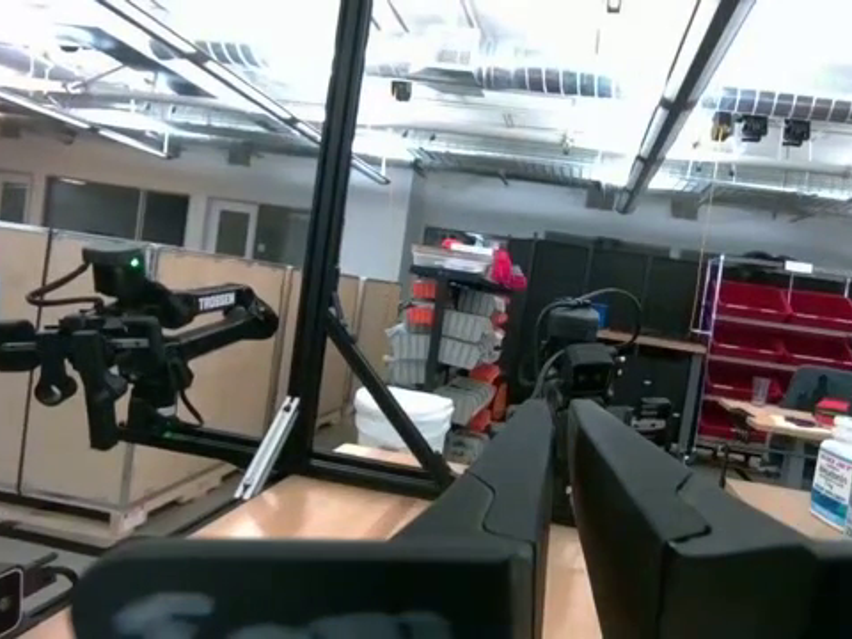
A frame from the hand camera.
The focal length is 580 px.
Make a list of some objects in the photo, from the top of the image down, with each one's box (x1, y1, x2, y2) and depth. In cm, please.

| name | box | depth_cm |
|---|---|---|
| red storage bin | [412, 279, 437, 300] | 277.4 |
| red storage bin | [719, 282, 792, 323] | 416.7 |
| red storage bin | [710, 325, 786, 362] | 404.1 |
| red storage bin | [705, 366, 783, 403] | 391.0 |
| white bucket | [353, 387, 454, 453] | 233.3 |
| red storage bin | [698, 401, 767, 444] | 384.7 |

